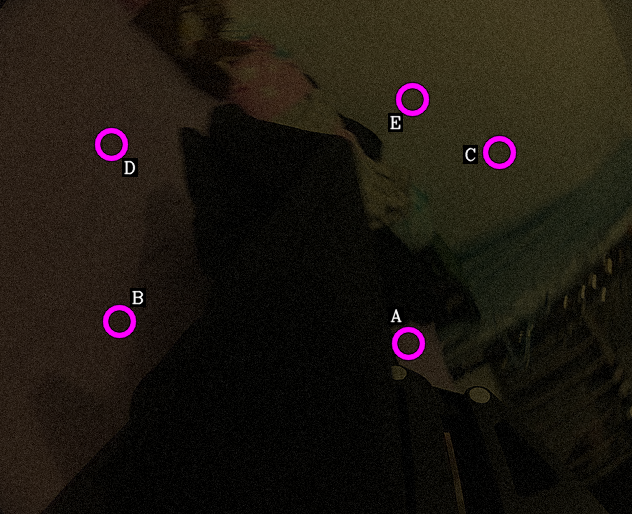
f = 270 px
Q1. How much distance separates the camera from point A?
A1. 657 millimetres

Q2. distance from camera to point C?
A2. 1119 millimetres

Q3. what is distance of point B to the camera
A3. 194 millimetres

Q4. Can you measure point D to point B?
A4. 256 millimetres

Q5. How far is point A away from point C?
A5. 1151 millimetres

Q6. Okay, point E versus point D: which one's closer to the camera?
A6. point D

